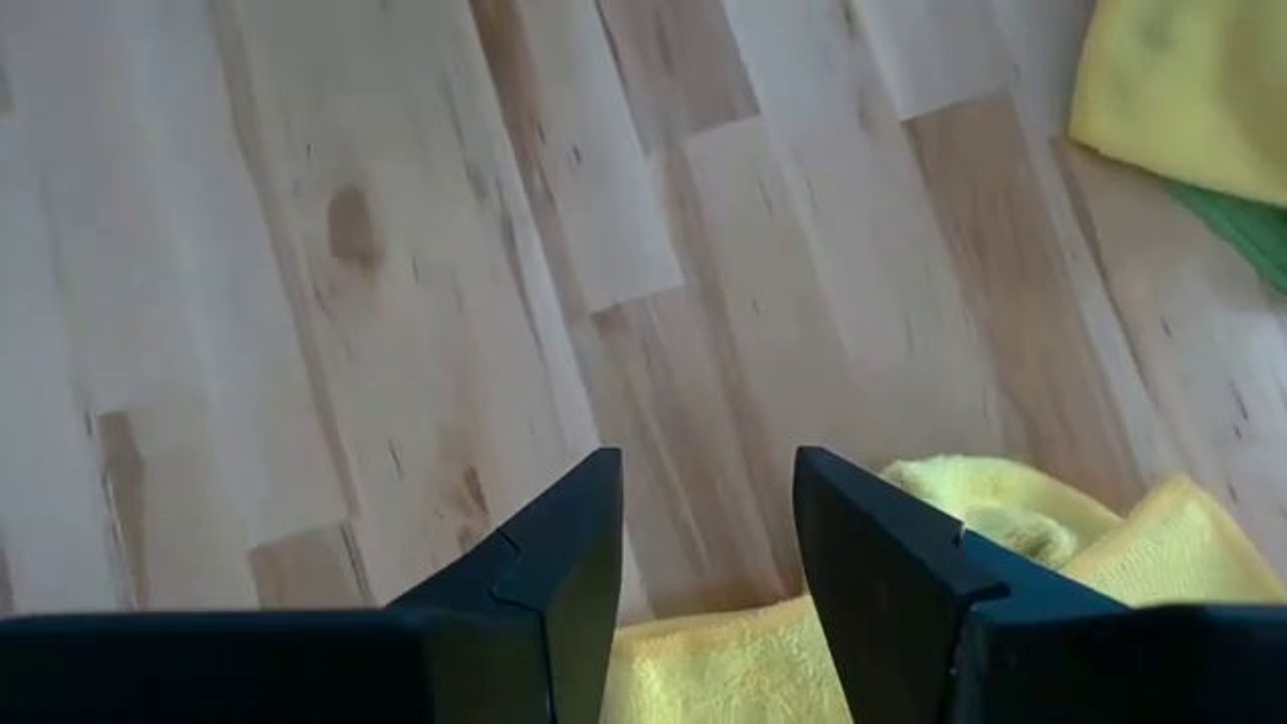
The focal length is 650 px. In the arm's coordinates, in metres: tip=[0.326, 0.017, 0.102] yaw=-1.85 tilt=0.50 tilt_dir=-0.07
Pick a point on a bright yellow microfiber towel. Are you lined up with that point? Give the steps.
Bright yellow microfiber towel: pixel (720, 666)
Where the gripper would land: (724, 460)
Gap right in the image ≈ -0.001 m
Gap up in the image ≈ -0.061 m
Image right, in the arm's axes = (cos(yaw), sin(yaw)) = (cos(-1.85), sin(-1.85)) = (-0.276, -0.961)
Image up, in the arm's axes = (-sin(yaw), cos(yaw)) = (0.961, -0.276)
Move = gap right × image right + gap up × image up = -0.001 × (-0.276, -0.961) + (-0.061) × (0.961, -0.276) = (-0.058, 0.018) m
New position = tip + move = (0.326, 0.017) + (-0.058, 0.018) = (0.268, 0.035) m
Length of the move = √((-0.058)² + 0.018²) = 0.061 m
Lined up (within 0.02 m)? 0.061 ≥ 0.02, so no
